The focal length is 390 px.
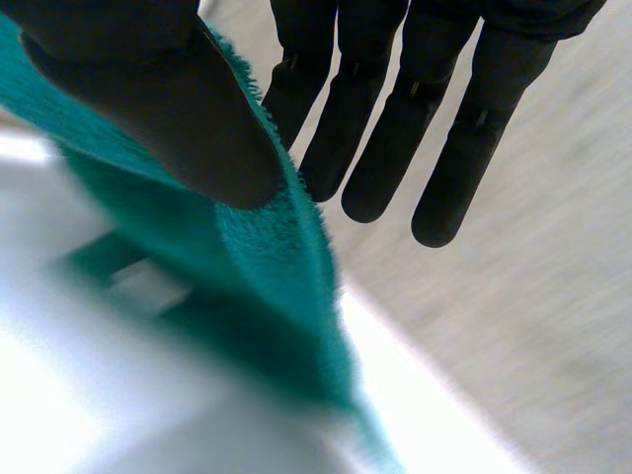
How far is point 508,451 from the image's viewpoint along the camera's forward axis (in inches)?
19.48

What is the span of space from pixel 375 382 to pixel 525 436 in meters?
0.298

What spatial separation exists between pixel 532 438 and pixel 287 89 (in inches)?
24.64

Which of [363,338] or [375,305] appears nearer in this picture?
[363,338]

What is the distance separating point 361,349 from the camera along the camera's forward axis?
18.34 inches

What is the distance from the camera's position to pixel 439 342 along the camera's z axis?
2.019ft

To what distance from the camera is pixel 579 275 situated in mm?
524

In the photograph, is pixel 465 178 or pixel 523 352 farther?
pixel 523 352

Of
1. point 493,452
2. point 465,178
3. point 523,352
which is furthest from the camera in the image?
point 523,352

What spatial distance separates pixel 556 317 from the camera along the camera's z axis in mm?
537

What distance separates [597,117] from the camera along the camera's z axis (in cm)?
51.5

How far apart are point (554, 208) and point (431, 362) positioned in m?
0.280

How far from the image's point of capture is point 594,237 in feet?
1.692

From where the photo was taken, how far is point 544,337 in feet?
1.783

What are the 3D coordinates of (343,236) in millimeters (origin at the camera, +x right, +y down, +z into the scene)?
(55, 5, 704)

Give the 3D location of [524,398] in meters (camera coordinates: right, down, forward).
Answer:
(0.305, 0.237, 0.554)

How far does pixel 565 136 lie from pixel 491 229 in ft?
0.523

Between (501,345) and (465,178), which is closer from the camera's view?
(465,178)

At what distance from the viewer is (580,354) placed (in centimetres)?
52.3

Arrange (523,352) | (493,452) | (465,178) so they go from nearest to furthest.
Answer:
(465,178)
(493,452)
(523,352)

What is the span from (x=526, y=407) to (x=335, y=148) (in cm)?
58.2

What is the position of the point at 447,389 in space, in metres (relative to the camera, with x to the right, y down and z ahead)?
(0.186, 0.214, 0.532)

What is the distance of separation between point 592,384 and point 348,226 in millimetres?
420
